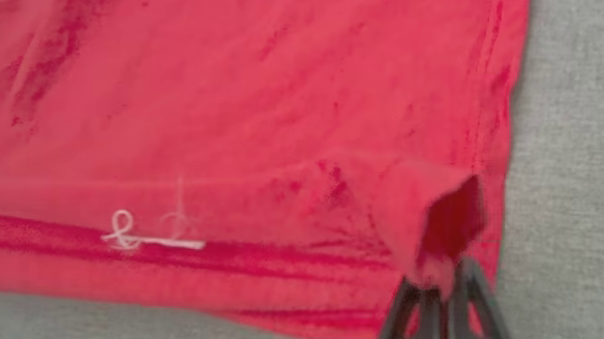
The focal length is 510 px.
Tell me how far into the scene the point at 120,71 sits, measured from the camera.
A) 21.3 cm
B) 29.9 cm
B

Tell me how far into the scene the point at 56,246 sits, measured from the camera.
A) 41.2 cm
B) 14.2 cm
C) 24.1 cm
C

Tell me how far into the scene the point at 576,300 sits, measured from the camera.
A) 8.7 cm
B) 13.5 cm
B

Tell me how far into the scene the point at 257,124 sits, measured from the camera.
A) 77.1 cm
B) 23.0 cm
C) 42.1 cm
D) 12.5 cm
B

